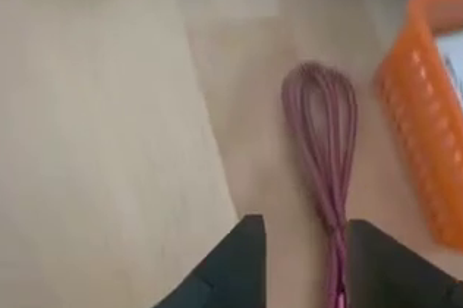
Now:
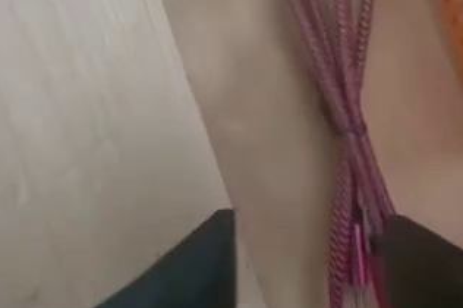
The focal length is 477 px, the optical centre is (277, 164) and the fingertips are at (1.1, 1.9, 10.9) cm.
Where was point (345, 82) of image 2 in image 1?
[334, 194]
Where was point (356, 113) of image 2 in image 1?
[342, 217]
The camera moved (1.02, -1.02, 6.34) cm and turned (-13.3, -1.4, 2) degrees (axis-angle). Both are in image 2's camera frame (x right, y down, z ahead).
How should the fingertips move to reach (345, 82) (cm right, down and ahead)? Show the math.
Match in image 1: (334, 194)
Lens distortion: small
Without the rotation = (334, 194) rotated by (13.3, 1.4, -2) degrees = (346, 80)
Disparity in y = 80 - 82 = -2 px, too small to triangulate
Depth by eye: about 14.0 cm
Right of the camera = (x - centre x) * depth / focal length = (345 - 277) * 14.0 / 477 = 2.0 cm
Down from the camera = (y - centre y) * depth / focal length = (82 - 164) * 14.0 / 477 = -2.4 cm
From the fingertips = (right, down, depth) - fingertips = (2.0, -2.4, 14.0) - (1.1, 1.9, 10.9) = (0.9, -4.3, 3.1) cm
Would closing now pinch that exact spot? no
